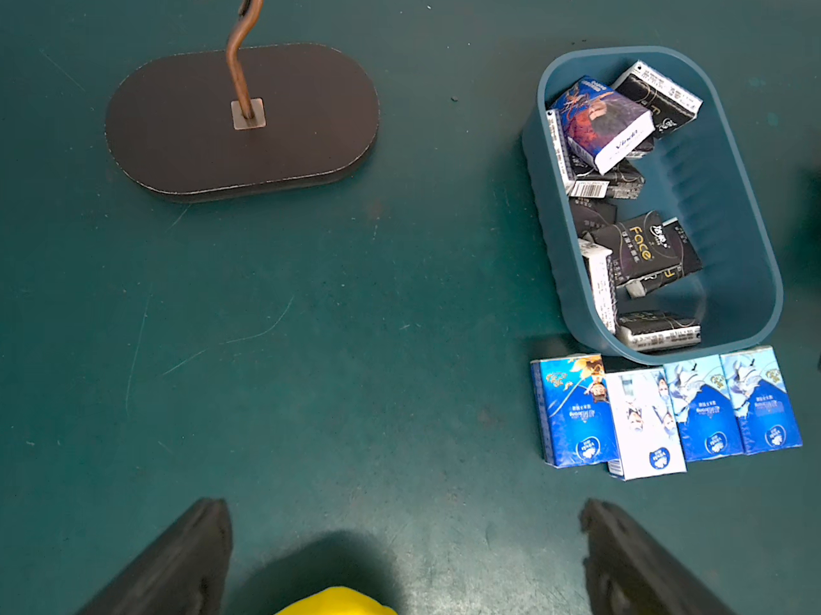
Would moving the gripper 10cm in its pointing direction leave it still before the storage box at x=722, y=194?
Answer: yep
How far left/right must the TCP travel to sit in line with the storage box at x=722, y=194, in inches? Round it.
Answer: 10in to the right
